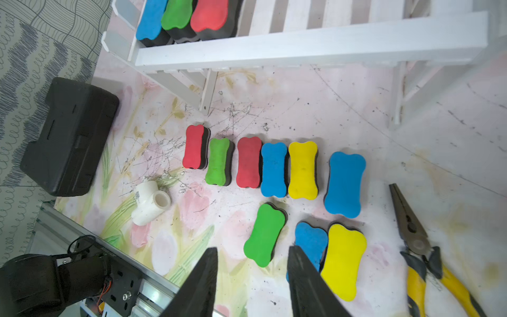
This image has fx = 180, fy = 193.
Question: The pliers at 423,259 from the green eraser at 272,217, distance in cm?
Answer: 16.1 centimeters.

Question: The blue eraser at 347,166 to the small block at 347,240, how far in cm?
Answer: 7.8 centimeters.

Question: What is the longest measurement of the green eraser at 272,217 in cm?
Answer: 7.1 centimeters.

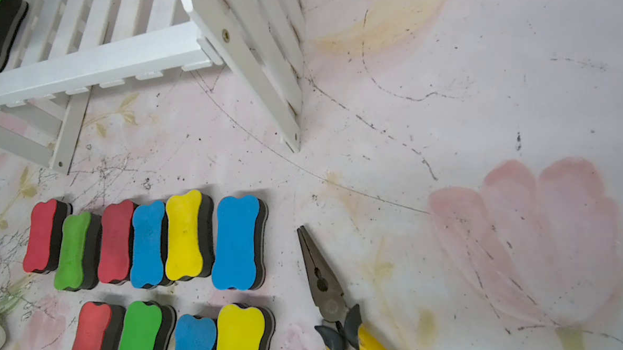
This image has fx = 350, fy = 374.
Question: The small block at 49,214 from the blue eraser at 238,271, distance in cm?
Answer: 23.9 centimeters.

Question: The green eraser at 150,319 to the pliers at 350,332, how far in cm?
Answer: 16.2 centimeters.

